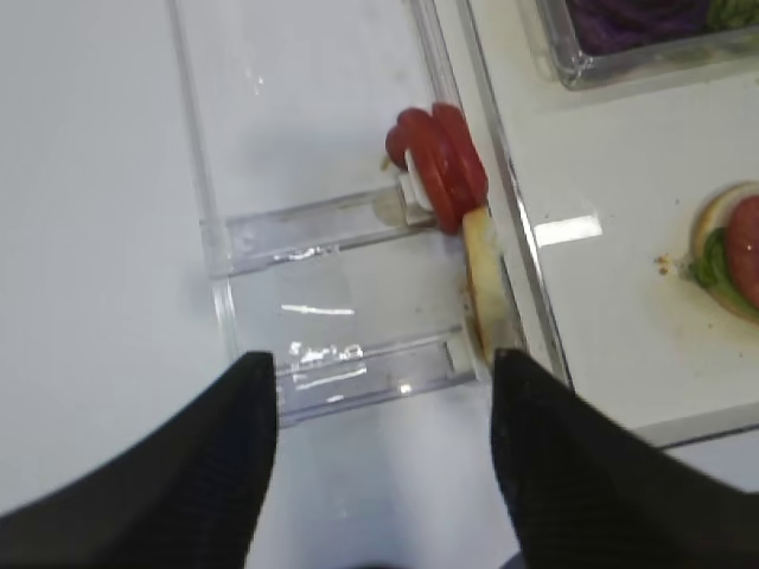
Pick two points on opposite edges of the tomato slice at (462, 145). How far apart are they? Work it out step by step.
Real span ≈ 6.1 cm
Edges: (442, 103), (486, 194)
Apparent span = √((486 - 442)² + (194 - 103)²) = 101 px
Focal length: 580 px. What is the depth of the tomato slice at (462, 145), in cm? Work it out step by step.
Distance = focal length × real span / apparent span = 580 × 6.1 / 101 = 35.0 cm
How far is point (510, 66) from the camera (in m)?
0.398
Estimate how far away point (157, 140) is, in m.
0.394
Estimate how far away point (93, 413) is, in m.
0.359
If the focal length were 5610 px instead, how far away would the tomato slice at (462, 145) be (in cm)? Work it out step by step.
Distance = focal length × real span / apparent span = 5610 × 6.1 / 101 = 338.8 cm
